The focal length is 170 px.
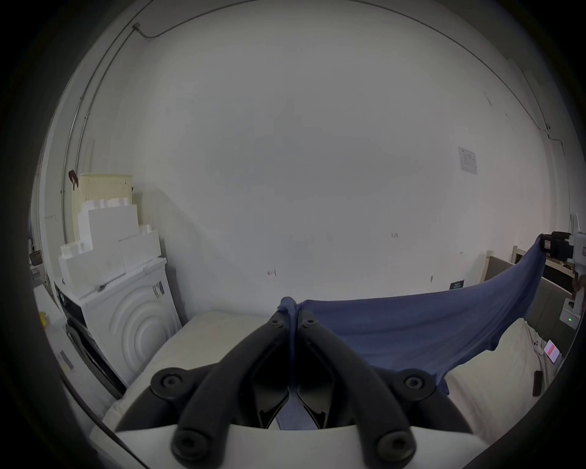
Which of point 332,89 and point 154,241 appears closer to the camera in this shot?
point 332,89

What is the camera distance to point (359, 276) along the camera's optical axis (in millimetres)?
845

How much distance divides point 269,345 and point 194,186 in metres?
0.948

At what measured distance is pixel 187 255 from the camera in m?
0.876

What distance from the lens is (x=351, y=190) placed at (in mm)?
771

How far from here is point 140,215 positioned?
2.782 feet

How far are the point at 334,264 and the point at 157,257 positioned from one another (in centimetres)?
96.2

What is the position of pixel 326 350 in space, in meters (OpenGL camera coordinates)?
(0.014, -0.051, -0.065)

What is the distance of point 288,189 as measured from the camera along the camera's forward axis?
78.5cm

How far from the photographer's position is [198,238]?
0.854 metres

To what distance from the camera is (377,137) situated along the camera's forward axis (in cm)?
71.6

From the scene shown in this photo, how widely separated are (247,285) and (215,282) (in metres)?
0.196

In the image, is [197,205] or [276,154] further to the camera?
[197,205]

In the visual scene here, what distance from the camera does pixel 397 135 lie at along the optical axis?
705 millimetres

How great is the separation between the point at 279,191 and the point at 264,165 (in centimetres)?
14.7

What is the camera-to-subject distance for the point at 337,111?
2.291 ft

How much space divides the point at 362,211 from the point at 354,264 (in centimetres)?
26.9

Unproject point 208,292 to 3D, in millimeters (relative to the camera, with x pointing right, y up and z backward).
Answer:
(-499, -338, -907)

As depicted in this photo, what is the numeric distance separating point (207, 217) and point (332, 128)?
2.520 ft

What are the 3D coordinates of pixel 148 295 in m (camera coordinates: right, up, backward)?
(-0.699, -0.290, -0.613)
